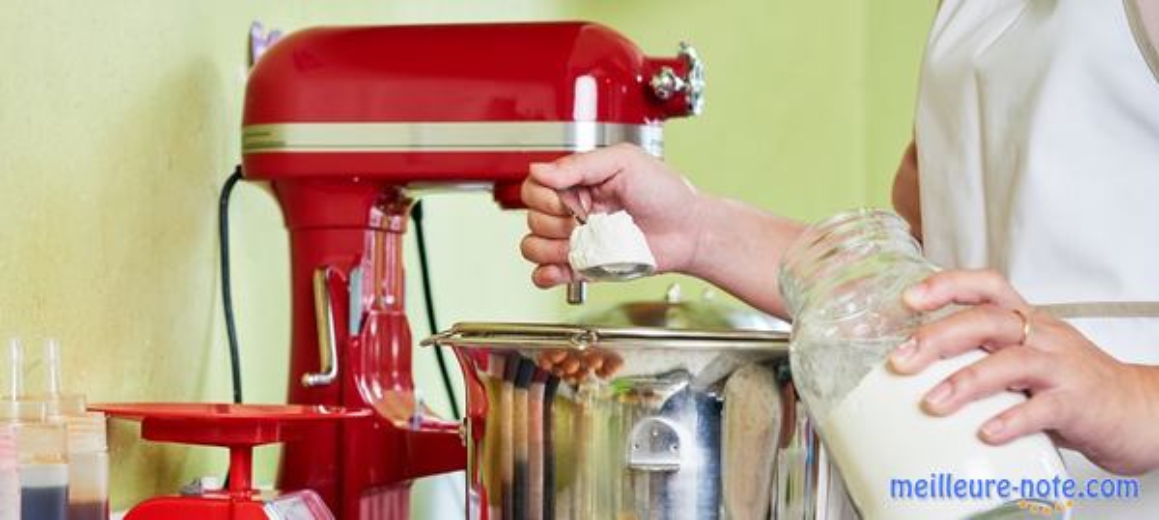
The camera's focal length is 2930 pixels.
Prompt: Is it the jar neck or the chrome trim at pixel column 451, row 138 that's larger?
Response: I think the chrome trim.

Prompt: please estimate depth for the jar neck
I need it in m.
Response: The jar neck sits about 1.76m away.

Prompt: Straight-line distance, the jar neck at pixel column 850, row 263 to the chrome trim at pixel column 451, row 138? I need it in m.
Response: Straight line: 0.60m.

